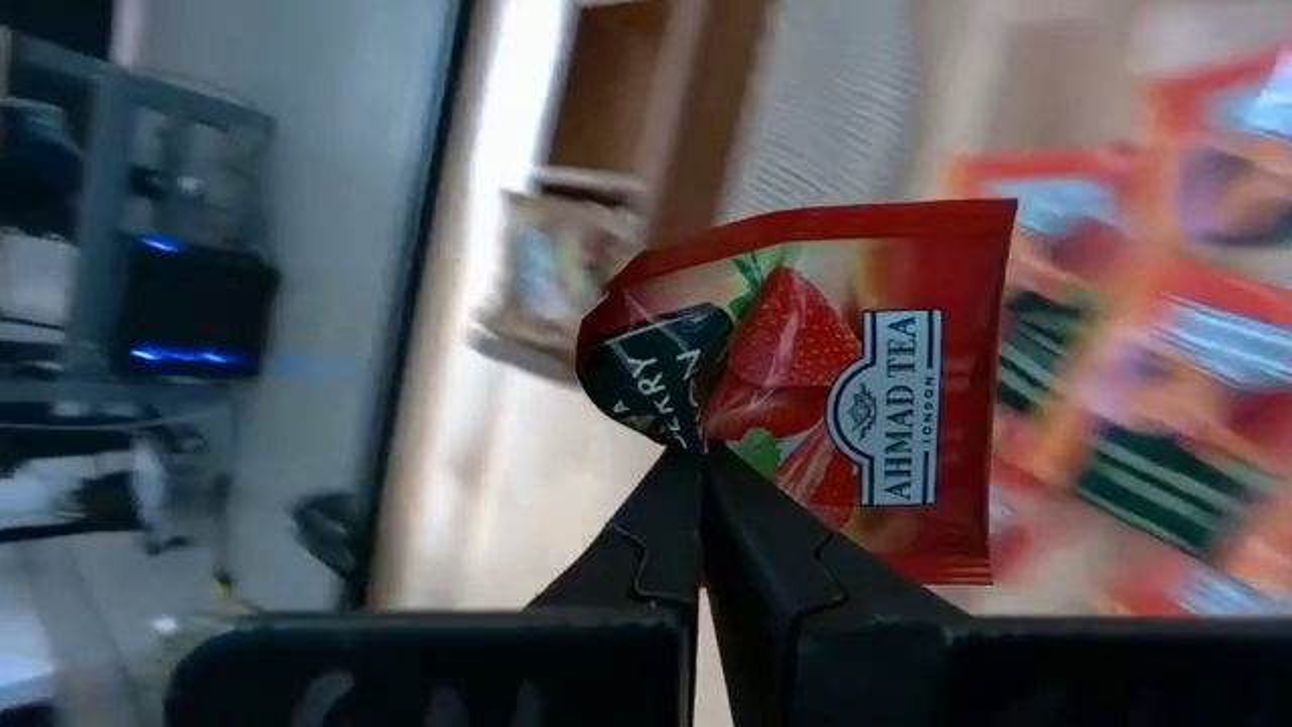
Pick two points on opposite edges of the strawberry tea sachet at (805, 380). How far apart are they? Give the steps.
Physical span ≈ 6.5 cm
Opposite edges: (580, 365), (993, 393)
Span in pixels = √((993 - 580)² + (393 - 365)²) = 414 px
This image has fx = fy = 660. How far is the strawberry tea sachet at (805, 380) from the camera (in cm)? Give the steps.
Depth = focal length · physical span / span in pixels = 660 · 6.5 / 414 = 10.4 cm
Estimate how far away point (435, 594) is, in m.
0.414
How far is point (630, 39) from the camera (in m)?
0.293
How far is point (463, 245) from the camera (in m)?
0.415
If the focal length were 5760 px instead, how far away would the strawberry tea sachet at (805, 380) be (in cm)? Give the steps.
Depth = focal length · physical span / span in pixels = 5760 · 6.5 / 414 = 90.4 cm
